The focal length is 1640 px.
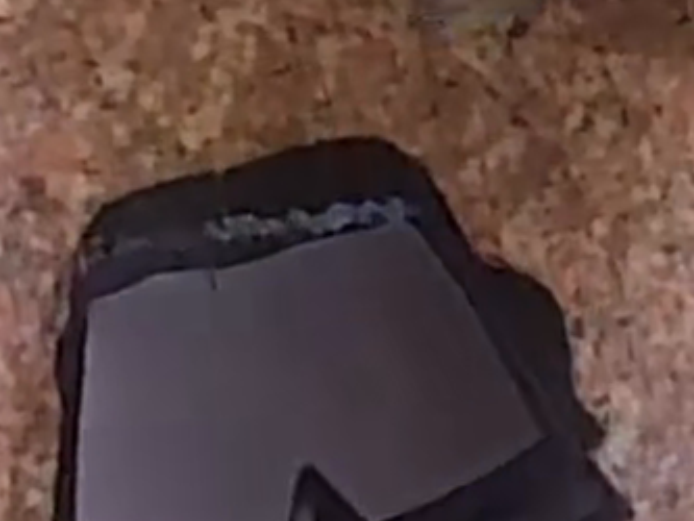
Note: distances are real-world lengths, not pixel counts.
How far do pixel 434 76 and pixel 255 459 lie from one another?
9.1 cm

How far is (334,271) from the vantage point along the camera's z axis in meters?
0.33

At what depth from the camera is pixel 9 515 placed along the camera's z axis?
343mm

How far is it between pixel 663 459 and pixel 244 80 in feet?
0.40

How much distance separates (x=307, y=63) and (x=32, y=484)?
10.5cm

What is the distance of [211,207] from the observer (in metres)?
0.34

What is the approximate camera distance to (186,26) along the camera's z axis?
354mm

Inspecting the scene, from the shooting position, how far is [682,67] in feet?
1.16

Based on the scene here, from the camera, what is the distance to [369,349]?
12.93 inches

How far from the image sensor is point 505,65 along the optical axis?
35.4 cm

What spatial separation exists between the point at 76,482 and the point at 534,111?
0.403 feet

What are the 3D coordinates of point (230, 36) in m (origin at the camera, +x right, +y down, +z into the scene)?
(-0.025, -0.047, 0.354)

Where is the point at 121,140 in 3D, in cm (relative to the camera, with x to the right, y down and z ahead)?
(-4.7, -2.5, 35.1)

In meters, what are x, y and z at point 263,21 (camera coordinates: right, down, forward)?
(-0.018, -0.051, 0.355)

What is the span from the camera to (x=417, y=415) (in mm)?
327

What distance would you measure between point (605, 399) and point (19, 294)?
124 mm

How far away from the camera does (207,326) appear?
32.9cm

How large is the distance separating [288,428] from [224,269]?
0.112 ft
